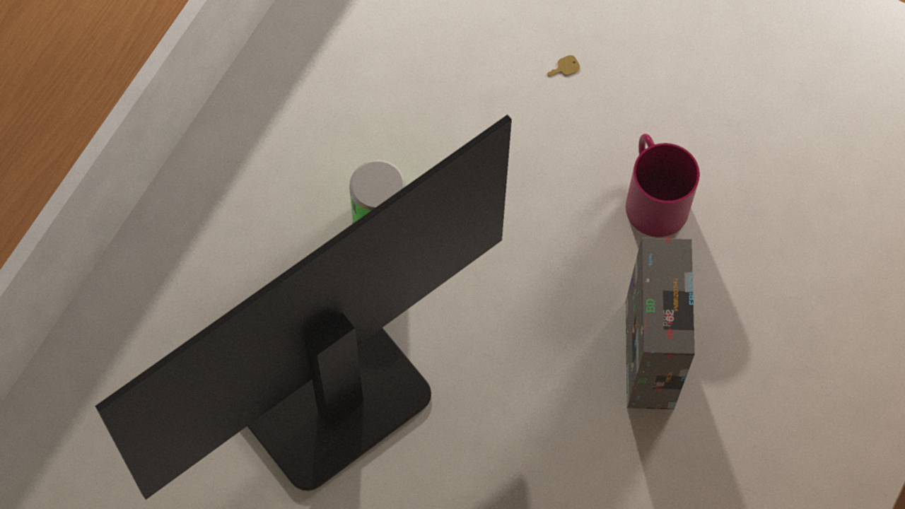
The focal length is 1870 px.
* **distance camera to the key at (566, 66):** 2.64 m
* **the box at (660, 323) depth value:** 2.26 m
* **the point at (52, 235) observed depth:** 2.34 m
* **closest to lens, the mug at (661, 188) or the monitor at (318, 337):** The monitor
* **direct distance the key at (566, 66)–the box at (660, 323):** 0.52 m
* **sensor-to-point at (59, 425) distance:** 2.43 m
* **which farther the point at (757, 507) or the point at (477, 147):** The point at (757, 507)
